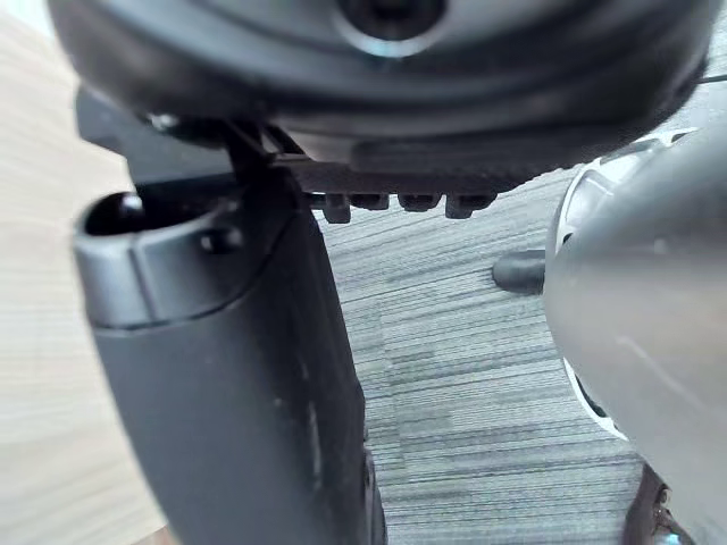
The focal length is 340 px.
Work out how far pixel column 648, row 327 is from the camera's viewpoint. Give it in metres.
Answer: Maybe 0.124 m.
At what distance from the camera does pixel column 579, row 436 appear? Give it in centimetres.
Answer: Looks like 48.5 cm.
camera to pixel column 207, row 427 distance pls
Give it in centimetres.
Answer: About 5.2 cm.
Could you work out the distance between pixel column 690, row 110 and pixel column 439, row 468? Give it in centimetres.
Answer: About 65.8 cm.
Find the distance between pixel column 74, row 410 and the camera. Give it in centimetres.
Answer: About 22.8 cm.
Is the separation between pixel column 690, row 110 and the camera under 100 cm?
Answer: Yes
